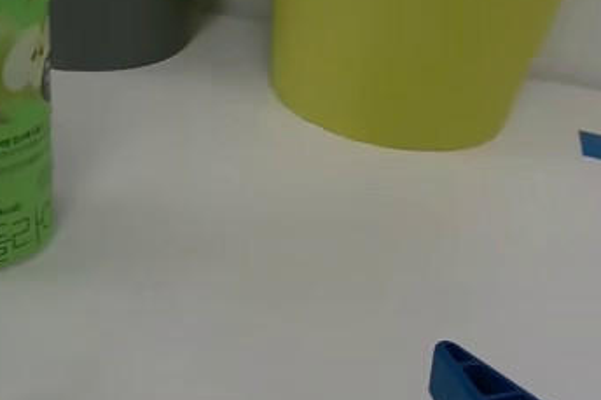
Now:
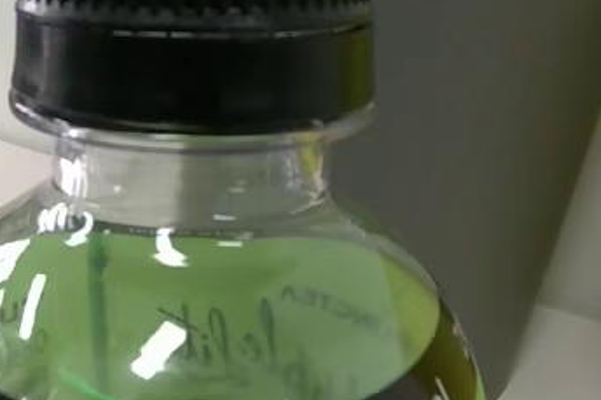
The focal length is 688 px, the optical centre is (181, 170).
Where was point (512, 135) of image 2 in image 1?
out of view
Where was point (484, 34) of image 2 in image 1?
out of view
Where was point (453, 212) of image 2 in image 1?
out of view
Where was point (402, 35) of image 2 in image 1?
out of view
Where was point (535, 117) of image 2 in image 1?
out of view
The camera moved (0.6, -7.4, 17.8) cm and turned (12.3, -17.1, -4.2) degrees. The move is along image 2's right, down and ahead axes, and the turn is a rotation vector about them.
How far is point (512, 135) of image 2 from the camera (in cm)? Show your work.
Same point in image 1: out of view, so can't triangulate
Depth by eye ≈ 23.5 cm
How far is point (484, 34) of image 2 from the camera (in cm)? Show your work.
Same point in image 1: out of view, so can't triangulate
Depth by eye ≈ 21.4 cm
